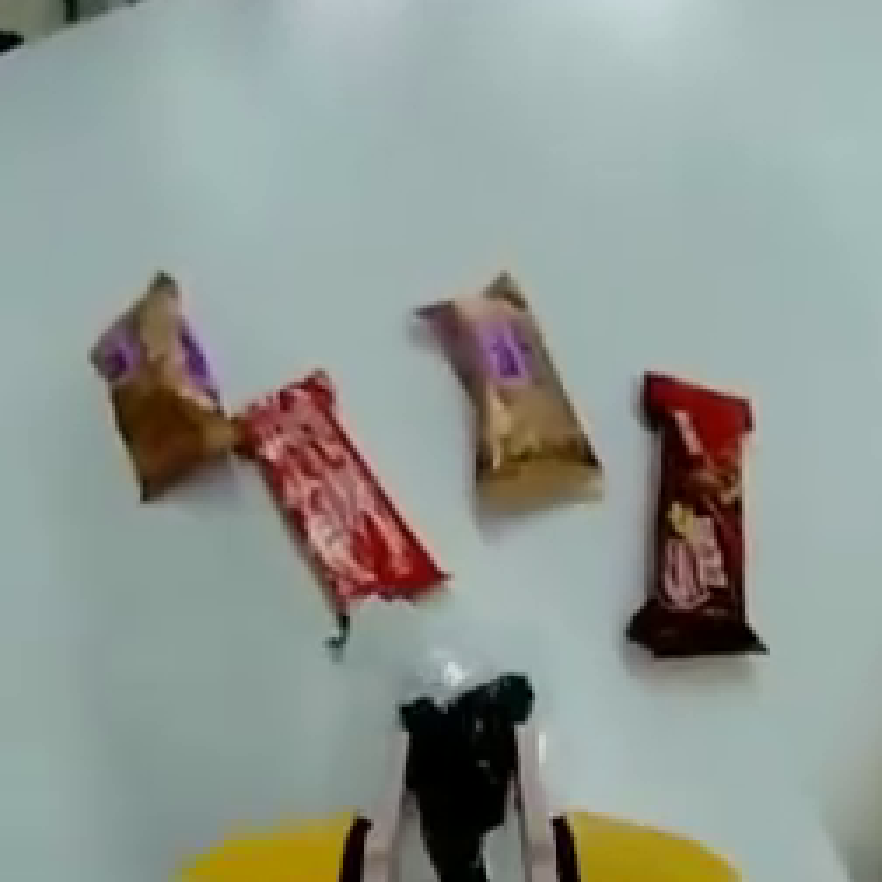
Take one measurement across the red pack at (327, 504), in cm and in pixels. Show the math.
Physical span ≈ 2.7 cm
Edge pixels: (290, 526), (375, 477)
Span in the image = √((375 - 290)² + (526 - 477)²) = 98 px
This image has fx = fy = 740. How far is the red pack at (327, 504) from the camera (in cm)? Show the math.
Distance from the camera = focal length × physical span / span in the image = 740 × 2.7 / 98 = 20.4 cm
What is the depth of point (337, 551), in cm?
19.4
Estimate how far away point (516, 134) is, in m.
0.317
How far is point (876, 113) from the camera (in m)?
0.352
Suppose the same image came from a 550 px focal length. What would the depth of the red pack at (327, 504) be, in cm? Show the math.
Distance from the camera = focal length × physical span / span in the image = 550 × 2.7 / 98 = 15.2 cm
